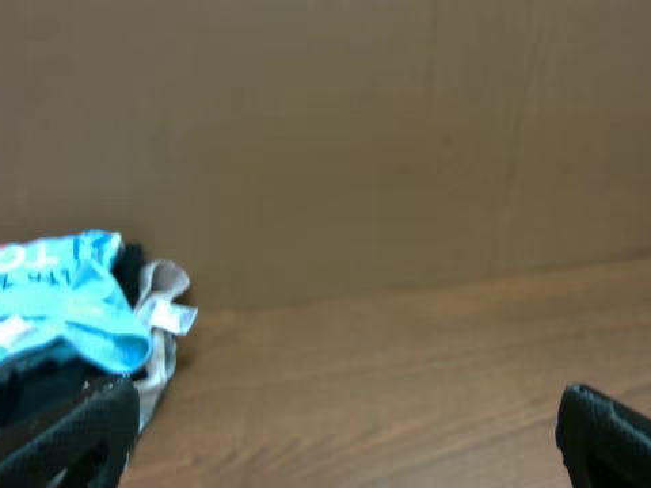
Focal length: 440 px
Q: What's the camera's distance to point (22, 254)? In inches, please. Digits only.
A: 19
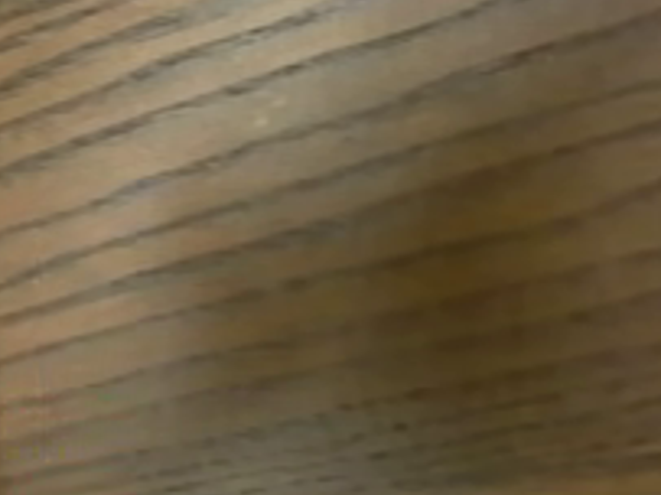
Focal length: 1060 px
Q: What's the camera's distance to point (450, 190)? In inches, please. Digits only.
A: 8
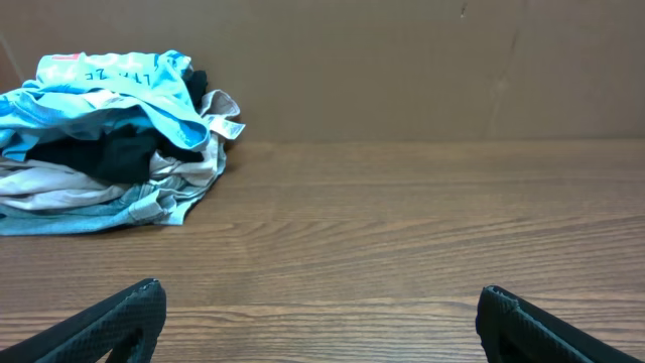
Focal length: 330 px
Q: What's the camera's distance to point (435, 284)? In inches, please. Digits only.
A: 13
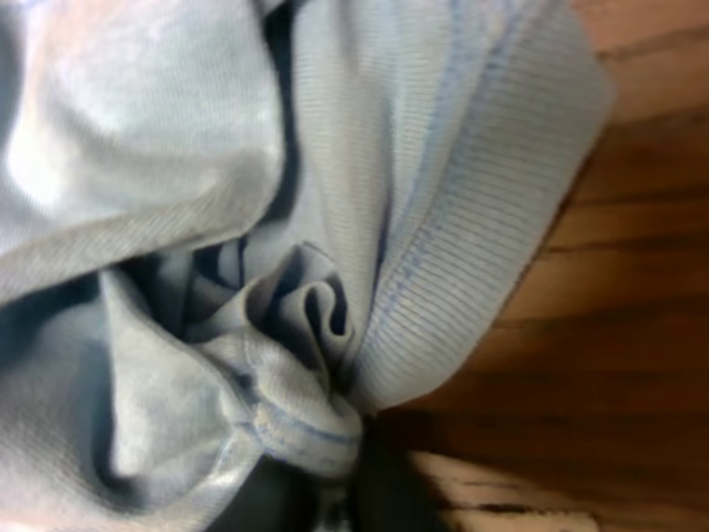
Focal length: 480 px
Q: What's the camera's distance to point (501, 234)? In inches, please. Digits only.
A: 3
